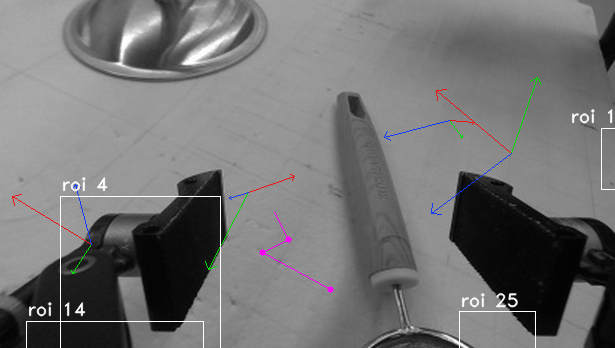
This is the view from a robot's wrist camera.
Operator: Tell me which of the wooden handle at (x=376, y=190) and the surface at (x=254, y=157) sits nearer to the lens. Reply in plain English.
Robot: The wooden handle at (x=376, y=190) is closer.
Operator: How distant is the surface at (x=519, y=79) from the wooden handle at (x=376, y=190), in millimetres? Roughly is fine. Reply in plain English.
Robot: ~194 millimetres
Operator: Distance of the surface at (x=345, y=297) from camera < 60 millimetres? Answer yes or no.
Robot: No
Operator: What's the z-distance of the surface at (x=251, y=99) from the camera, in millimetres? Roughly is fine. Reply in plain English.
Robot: 205 millimetres, roughly.
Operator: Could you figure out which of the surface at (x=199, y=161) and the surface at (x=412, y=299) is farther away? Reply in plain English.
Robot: My answer is the surface at (x=199, y=161).
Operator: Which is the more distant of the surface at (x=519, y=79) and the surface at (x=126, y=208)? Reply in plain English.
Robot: Farther: the surface at (x=519, y=79)
